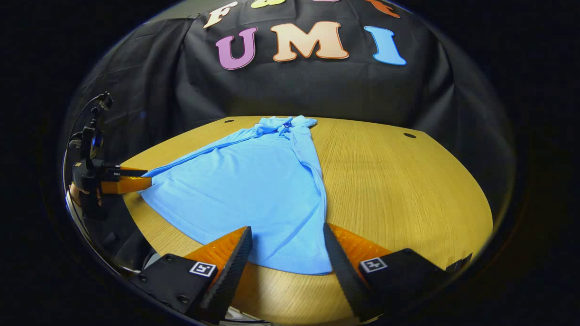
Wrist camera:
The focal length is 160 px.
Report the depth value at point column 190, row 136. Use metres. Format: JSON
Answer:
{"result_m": 0.522}
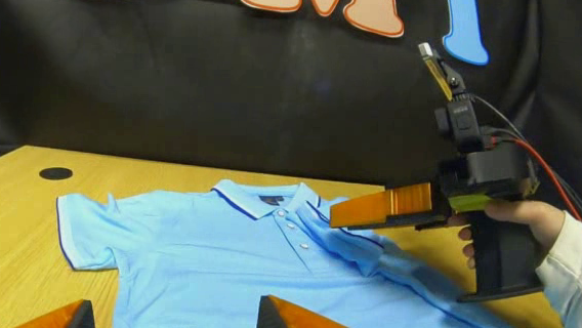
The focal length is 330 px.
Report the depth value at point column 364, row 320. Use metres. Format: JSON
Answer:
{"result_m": 0.255}
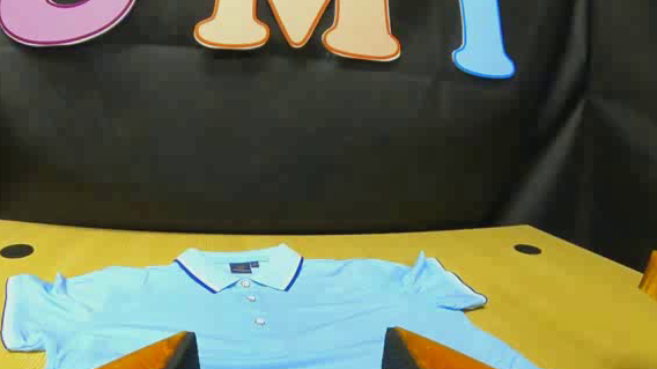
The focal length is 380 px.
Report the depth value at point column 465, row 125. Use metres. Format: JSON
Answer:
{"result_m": 0.656}
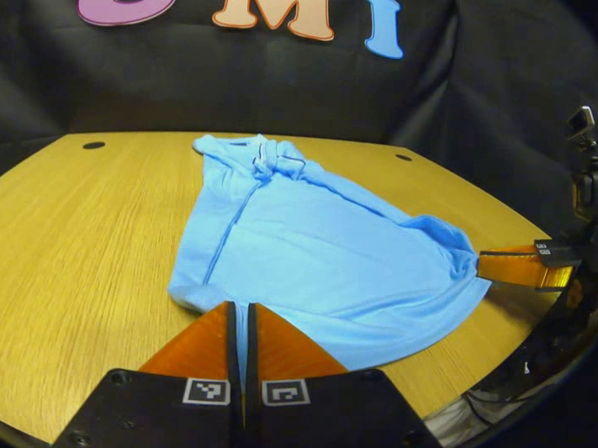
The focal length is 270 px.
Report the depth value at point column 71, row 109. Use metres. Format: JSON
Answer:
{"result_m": 0.448}
